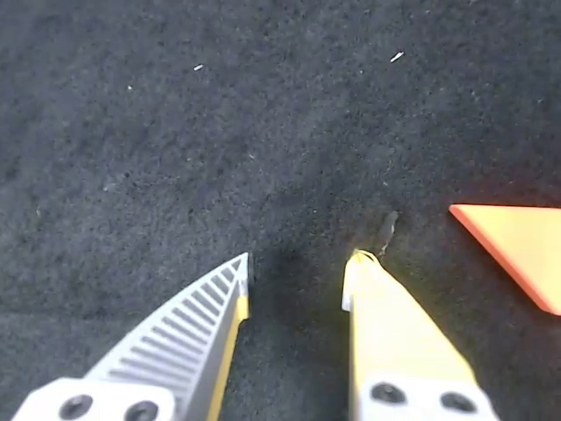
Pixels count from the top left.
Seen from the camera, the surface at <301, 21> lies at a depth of 13 centimeters.
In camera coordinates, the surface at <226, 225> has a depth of 14 centimeters.
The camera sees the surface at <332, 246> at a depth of 14 centimeters.
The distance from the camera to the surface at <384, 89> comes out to 13 centimeters.
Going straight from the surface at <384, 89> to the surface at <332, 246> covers 6 centimeters.
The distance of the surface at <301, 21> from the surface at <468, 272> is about 10 centimeters.
